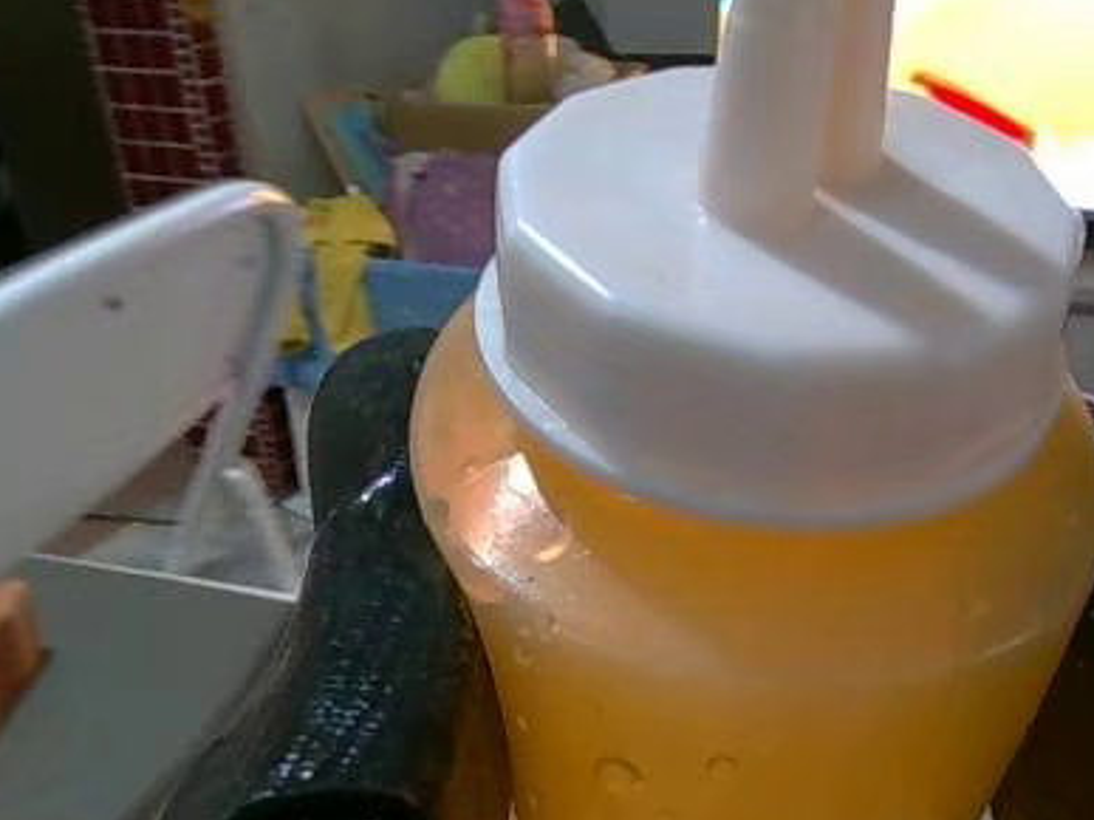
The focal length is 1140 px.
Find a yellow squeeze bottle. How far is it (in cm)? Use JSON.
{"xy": [761, 484], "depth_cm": 5.7}
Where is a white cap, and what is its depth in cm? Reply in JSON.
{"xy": [775, 287], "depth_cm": 5.7}
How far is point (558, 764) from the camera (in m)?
0.070
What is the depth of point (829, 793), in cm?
6.7
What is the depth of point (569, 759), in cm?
6.9
